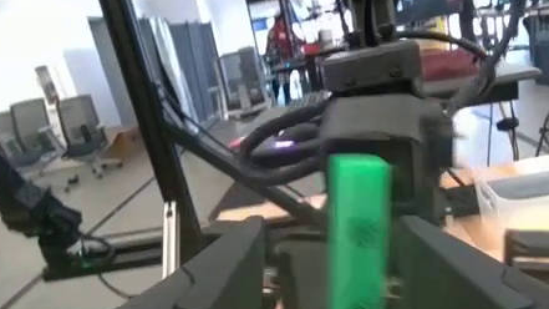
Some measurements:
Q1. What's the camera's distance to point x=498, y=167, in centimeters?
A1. 75.8

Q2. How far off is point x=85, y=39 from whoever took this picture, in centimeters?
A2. 455.2

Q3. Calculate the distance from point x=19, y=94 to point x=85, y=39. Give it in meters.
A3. 0.906

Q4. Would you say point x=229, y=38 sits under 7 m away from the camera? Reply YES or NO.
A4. YES

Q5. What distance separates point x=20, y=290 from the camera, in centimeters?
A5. 246.9

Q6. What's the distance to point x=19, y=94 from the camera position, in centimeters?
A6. 445.3

